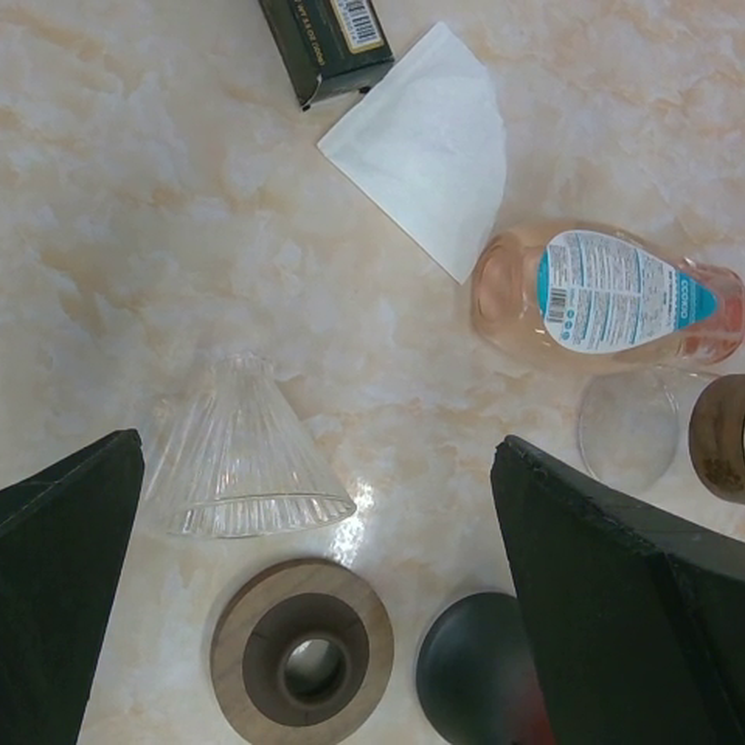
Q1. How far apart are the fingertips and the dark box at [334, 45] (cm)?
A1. 24.2cm.

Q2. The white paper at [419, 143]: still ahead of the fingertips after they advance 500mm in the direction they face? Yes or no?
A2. No.

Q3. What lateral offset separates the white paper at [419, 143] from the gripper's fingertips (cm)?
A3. Estimate: 6.2cm right.

